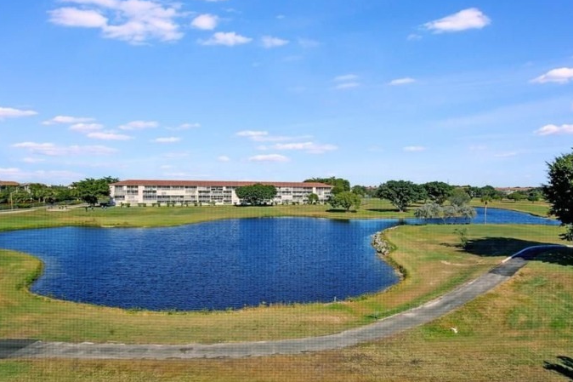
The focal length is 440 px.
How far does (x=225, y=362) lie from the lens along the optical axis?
24867mm

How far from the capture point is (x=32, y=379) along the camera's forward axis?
74.9 feet

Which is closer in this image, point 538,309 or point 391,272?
point 538,309

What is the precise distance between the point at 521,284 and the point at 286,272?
2888cm

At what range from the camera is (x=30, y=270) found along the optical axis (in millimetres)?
58250

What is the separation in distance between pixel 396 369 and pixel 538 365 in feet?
28.6

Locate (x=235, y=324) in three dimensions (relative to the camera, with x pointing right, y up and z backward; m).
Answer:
(-3.90, -10.23, -33.42)

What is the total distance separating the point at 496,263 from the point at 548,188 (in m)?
11.1

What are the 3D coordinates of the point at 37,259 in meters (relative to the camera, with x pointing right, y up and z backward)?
(-36.77, -10.30, -66.98)

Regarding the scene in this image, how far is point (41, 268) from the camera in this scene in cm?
6110

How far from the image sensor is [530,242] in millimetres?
71271

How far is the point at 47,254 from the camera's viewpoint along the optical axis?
73.2 m

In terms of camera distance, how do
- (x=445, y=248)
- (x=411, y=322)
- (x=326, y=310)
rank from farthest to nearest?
(x=445, y=248)
(x=326, y=310)
(x=411, y=322)

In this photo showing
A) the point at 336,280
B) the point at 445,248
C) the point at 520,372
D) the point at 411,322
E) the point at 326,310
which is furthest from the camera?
the point at 445,248

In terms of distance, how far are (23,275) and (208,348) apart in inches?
1508

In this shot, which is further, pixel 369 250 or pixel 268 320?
pixel 369 250

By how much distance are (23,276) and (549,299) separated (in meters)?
57.1

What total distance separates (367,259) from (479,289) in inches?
1128

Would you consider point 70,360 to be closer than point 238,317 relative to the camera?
Yes

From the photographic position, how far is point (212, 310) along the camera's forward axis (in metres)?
39.5

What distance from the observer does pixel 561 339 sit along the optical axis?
29161 mm

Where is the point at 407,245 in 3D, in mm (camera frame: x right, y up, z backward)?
(21894, -9864, -77305)

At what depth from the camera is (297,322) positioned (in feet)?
110
